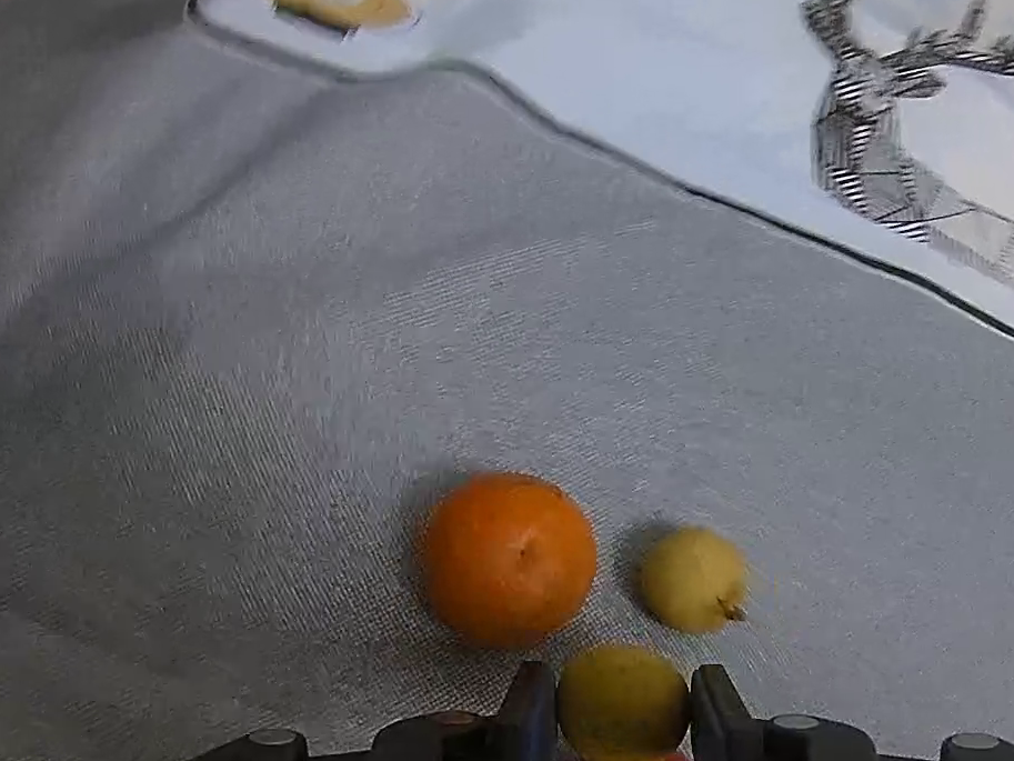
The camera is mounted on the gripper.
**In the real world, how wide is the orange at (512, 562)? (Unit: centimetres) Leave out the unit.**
4

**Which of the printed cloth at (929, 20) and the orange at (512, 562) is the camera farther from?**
printed cloth

